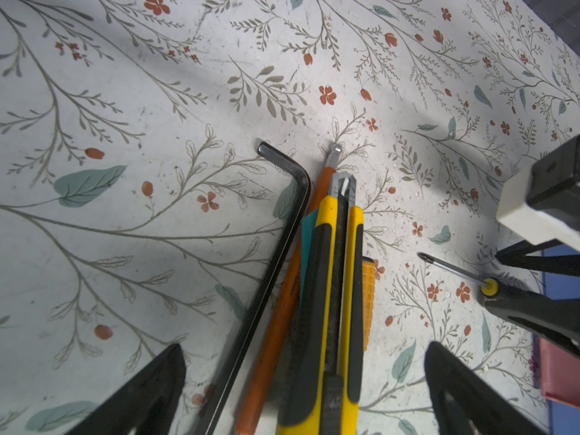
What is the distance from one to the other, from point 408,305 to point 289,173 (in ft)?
0.44

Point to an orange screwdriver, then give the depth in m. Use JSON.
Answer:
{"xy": [279, 320], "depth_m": 0.150}

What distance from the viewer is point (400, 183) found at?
0.21 metres

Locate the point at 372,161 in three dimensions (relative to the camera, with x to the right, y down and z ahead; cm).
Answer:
(7.0, -4.4, 20.2)

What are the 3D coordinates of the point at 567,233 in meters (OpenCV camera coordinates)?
(0.143, 0.008, 0.117)

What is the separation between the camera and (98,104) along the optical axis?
0.15 meters

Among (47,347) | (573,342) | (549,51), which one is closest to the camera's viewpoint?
(47,347)

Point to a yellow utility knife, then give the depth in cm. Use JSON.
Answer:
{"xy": [331, 286], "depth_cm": 13.5}

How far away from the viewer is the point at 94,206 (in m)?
0.14

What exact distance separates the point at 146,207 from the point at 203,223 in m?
0.03

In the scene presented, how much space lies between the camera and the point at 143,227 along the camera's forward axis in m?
0.14

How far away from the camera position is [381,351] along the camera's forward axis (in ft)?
0.57

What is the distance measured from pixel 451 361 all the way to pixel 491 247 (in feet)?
0.69

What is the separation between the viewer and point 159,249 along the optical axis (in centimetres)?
14.2

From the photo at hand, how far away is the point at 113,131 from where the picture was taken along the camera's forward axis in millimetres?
146

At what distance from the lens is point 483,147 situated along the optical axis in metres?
0.25

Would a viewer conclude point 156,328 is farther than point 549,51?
No

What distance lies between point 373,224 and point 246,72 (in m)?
0.14

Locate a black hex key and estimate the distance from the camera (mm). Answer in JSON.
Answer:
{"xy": [291, 231], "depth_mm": 165}

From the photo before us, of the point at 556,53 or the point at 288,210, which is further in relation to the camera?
the point at 556,53
